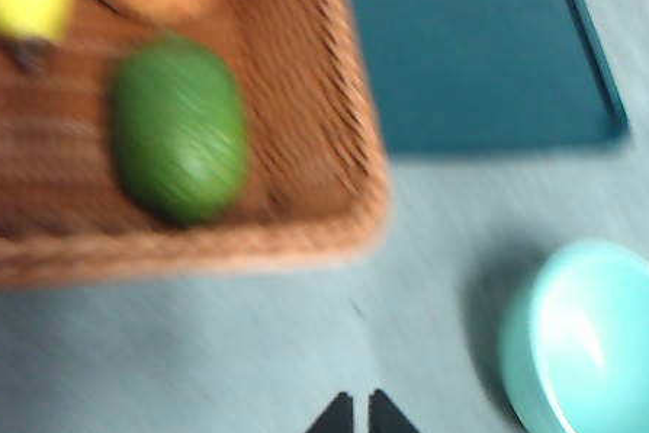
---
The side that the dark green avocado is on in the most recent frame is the left.
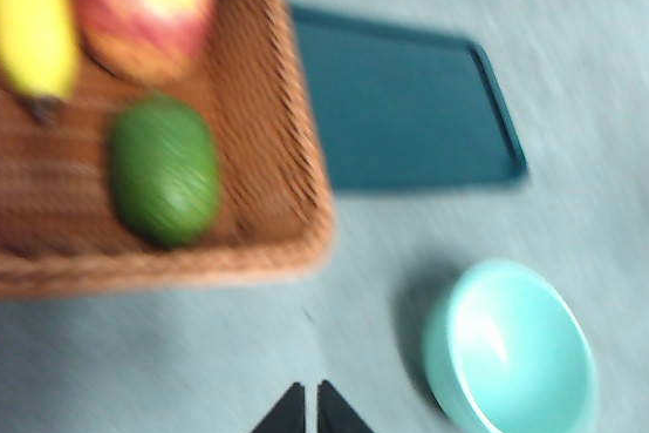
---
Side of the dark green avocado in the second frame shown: left.
